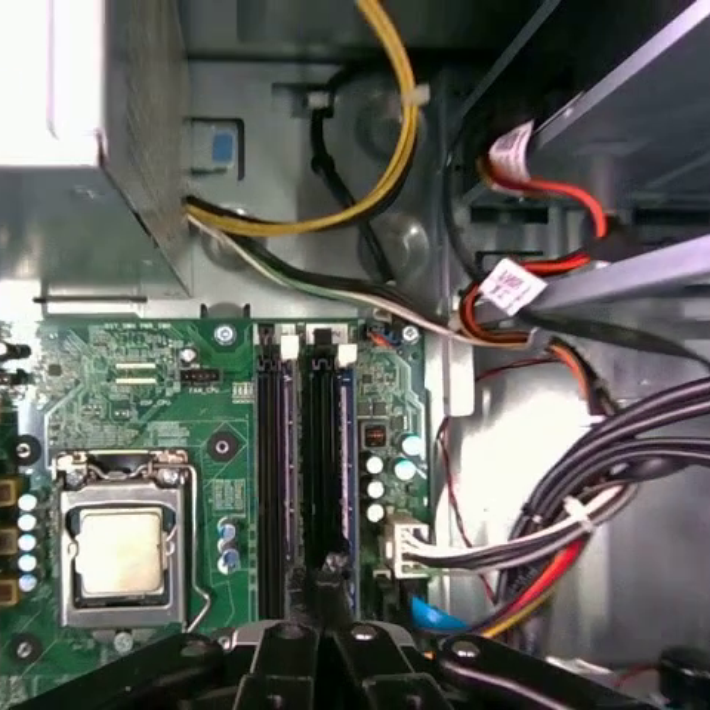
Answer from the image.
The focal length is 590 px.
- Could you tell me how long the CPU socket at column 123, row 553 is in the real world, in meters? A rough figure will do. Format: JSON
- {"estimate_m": 0.07}
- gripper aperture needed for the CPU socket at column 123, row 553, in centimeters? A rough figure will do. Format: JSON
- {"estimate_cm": 5}
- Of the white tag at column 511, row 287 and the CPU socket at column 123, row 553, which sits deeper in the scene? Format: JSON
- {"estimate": "CPU socket"}
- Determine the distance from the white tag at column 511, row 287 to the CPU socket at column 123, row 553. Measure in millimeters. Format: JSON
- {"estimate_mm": 164}
